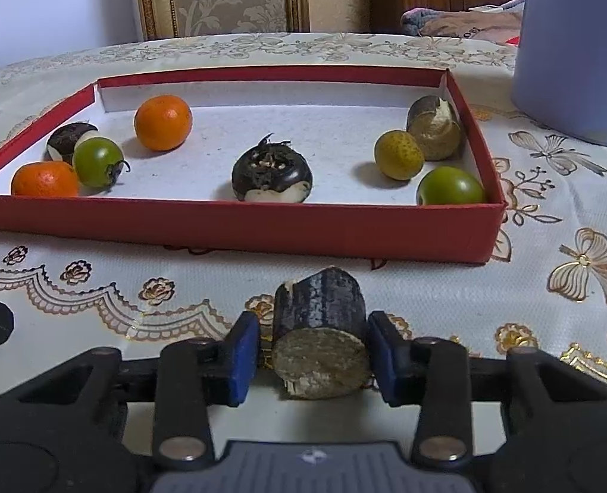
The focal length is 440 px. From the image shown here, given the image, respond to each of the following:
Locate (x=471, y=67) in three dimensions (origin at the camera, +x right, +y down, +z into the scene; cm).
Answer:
(18.4, -19.4, 43.1)

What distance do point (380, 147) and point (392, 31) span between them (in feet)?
3.256

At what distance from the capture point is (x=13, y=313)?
18.6 centimetres

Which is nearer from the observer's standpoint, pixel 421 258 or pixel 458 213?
pixel 458 213

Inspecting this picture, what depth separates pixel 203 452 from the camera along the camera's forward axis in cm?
5.9

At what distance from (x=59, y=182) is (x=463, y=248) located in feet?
0.720

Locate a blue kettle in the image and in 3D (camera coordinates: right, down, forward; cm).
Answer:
(605, 9), at (22.4, -17.1, 23.6)

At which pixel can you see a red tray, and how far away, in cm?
(230,236), 20.5 cm

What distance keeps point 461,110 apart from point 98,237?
0.775ft

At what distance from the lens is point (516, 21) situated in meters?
0.980

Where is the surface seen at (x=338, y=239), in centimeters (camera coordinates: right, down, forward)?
(1.5, -0.3, 19.7)

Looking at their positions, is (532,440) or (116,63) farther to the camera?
(116,63)

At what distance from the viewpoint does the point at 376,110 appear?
0.331 metres

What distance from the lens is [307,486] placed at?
0.173 ft

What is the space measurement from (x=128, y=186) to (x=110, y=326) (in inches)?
4.70

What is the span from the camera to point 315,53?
48.0cm

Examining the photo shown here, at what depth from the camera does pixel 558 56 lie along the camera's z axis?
0.283 m

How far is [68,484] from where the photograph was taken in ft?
0.153

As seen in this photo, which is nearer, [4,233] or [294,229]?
[294,229]
